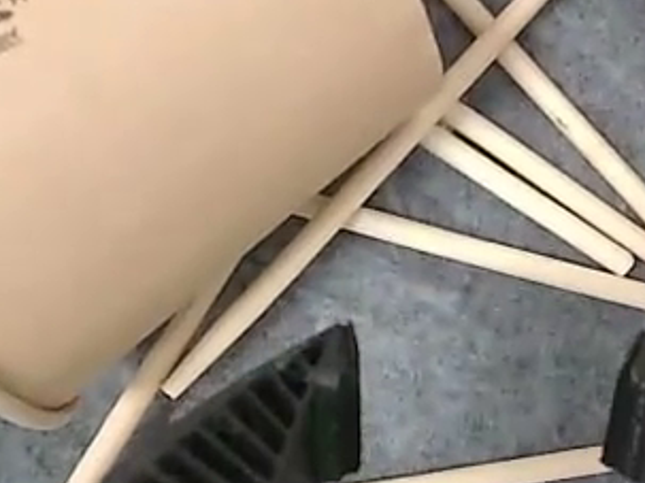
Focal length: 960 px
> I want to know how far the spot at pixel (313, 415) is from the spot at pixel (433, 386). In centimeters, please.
About 8.6 cm.
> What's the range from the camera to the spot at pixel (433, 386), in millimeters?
It's roughly 202 mm from the lens.
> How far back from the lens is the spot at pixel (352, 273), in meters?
Maybe 0.203 m.
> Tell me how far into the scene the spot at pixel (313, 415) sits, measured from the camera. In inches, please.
Somewhere near 4.7 in.
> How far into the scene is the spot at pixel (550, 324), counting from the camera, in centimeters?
Depth: 20.3 cm.
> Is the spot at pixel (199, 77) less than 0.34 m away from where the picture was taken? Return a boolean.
true
